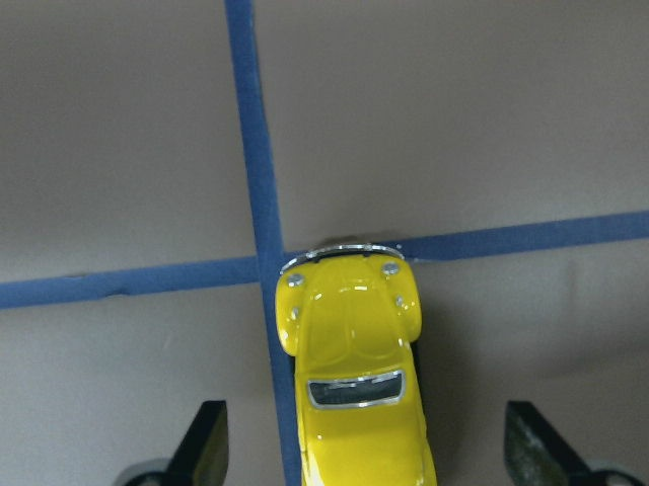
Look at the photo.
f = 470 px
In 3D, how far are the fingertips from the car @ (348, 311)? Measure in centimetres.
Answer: 3.9 cm
